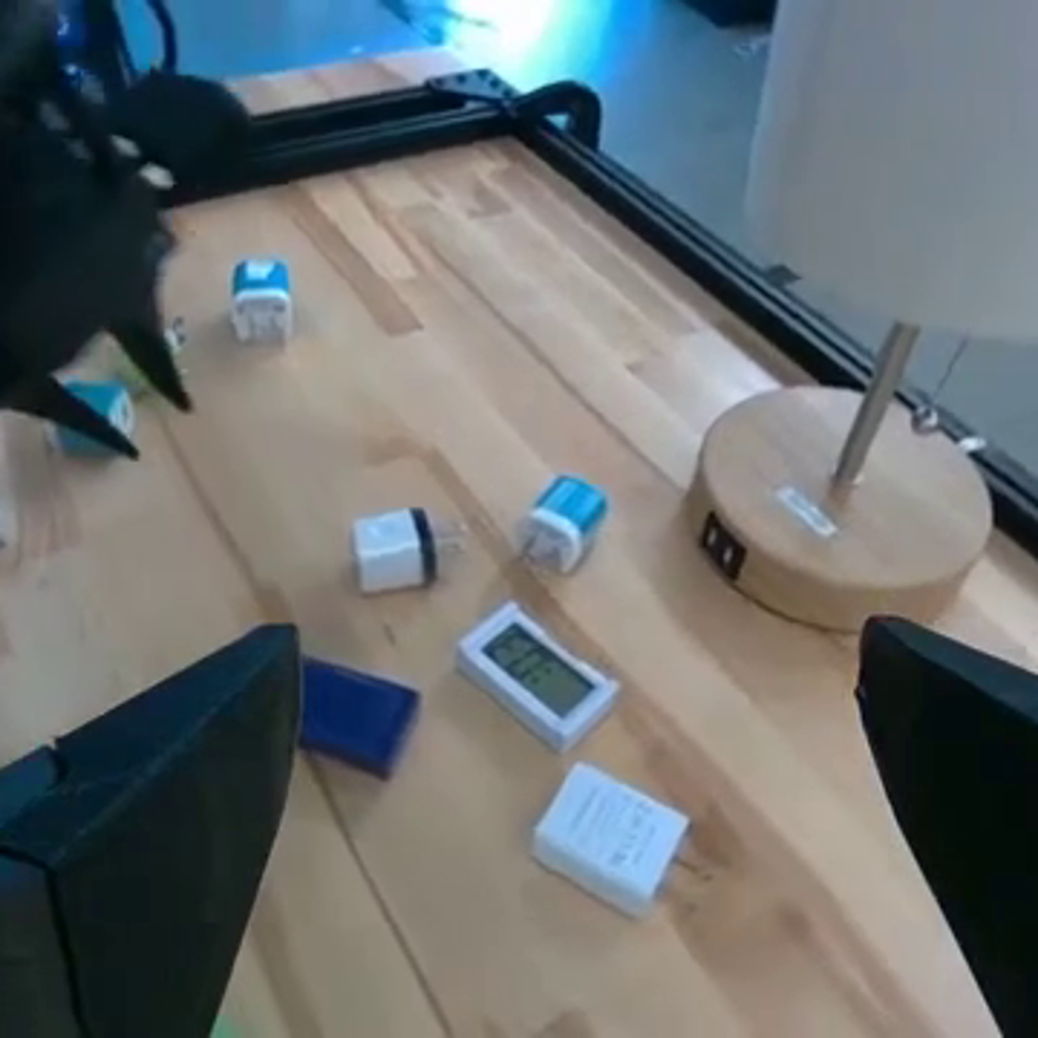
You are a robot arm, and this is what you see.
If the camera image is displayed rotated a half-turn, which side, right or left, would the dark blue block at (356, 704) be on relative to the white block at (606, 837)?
right

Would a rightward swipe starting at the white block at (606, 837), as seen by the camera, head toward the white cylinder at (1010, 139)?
yes

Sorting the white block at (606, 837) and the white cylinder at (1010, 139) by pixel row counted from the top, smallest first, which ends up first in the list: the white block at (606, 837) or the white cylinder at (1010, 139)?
the white cylinder

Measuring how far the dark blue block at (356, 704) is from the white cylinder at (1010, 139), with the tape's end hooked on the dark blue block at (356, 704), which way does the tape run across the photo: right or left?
right

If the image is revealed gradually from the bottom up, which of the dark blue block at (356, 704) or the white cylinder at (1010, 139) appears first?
the dark blue block

